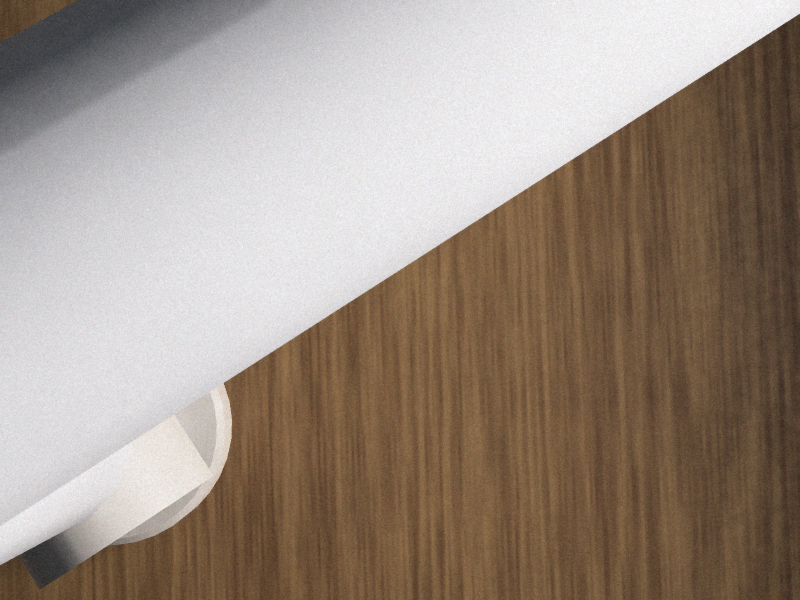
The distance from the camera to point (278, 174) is 0.187 metres.
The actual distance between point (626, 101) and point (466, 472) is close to 0.464 metres.
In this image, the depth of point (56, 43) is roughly 0.189 metres.
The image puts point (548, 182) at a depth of 0.670 metres.
